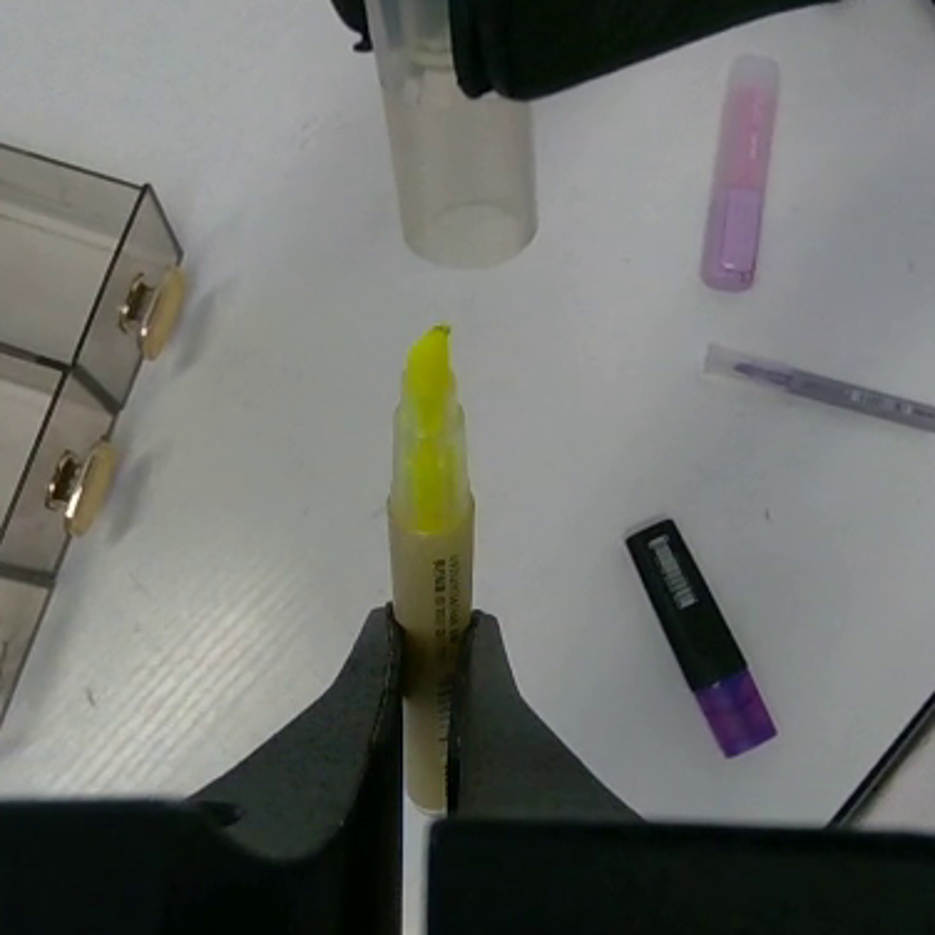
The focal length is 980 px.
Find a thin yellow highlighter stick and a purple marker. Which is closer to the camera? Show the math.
Thin yellow highlighter stick: pixel (428, 498), depth ≈ 11.7 cm
Purple marker: pixel (712, 660), depth ≈ 42.0 cm
Compare the depths: 11.7 < 42.0
Answer: thin yellow highlighter stick
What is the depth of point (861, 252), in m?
0.470
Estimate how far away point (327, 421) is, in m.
0.436
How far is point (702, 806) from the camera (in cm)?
42.5
